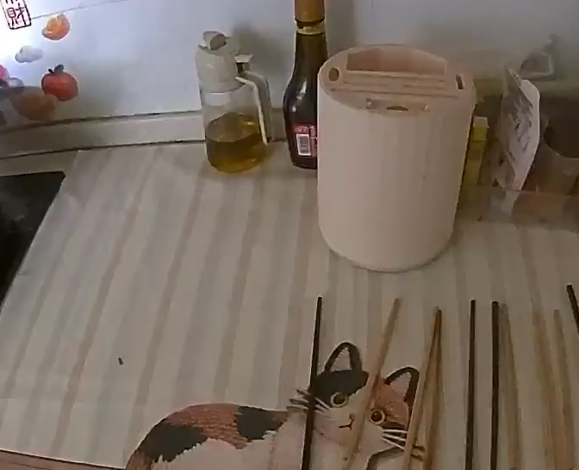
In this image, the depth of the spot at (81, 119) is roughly 735 millimetres.
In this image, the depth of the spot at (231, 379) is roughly 479 millimetres.
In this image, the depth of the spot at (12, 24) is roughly 615 millimetres.
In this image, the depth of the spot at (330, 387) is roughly 465 millimetres.
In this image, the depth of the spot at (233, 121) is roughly 627 millimetres.
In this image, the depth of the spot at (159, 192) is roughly 668 millimetres.
